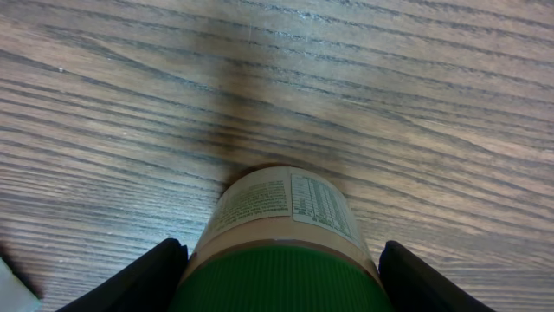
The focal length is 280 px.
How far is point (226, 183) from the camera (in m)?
0.134
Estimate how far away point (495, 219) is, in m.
0.161
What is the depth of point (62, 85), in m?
0.113
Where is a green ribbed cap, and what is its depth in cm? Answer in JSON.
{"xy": [270, 277], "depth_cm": 6.4}
